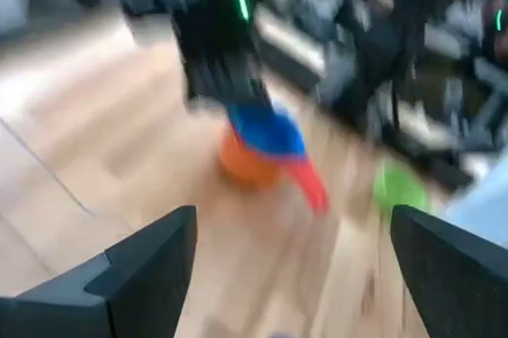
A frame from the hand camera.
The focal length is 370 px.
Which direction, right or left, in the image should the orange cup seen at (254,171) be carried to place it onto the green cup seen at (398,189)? Right
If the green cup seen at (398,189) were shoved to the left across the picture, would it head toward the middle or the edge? The middle
